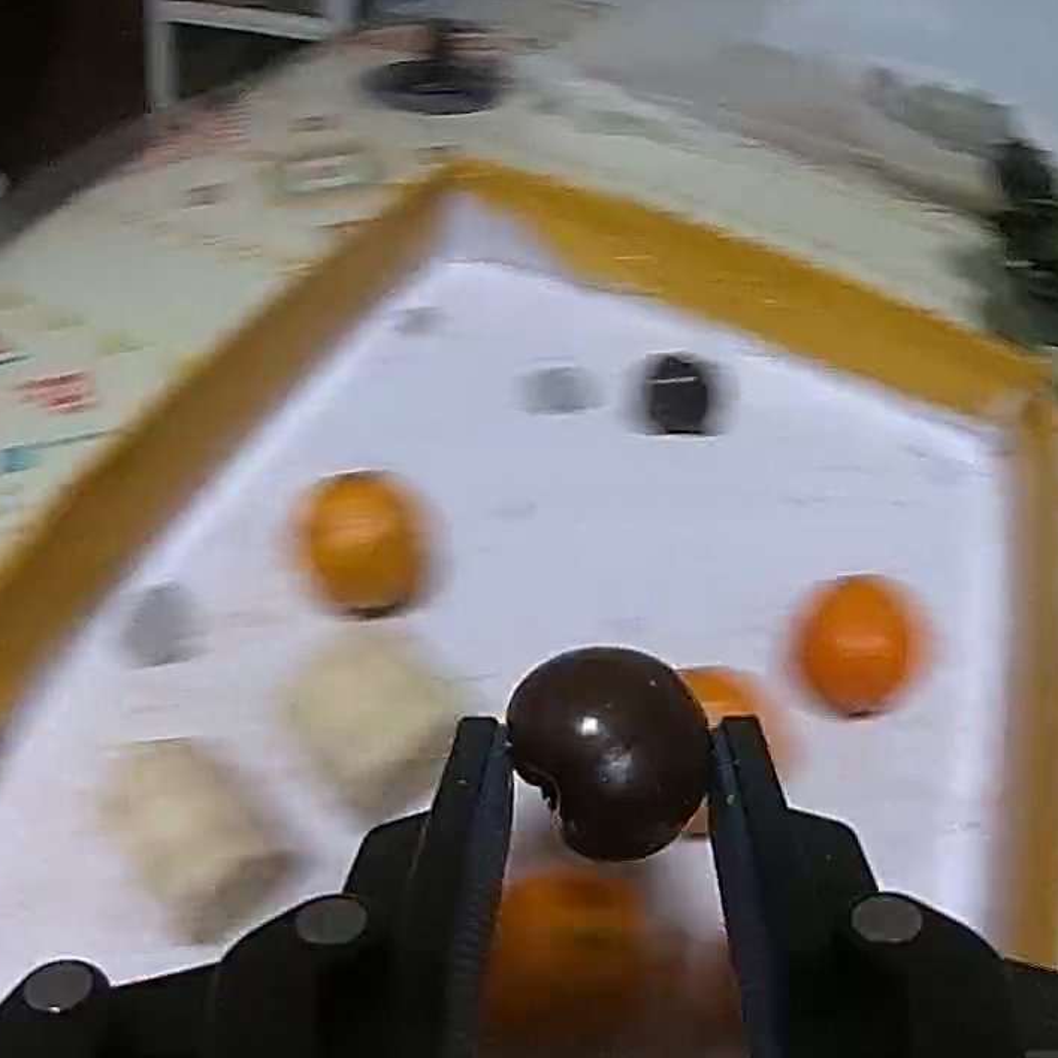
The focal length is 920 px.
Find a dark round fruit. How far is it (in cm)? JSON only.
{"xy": [611, 747], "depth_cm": 11.8}
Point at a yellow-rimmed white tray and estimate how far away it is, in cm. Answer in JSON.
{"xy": [1037, 570], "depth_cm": 25.0}
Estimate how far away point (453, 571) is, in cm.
23.8
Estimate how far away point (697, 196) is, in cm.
42.6
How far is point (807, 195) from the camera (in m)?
0.454
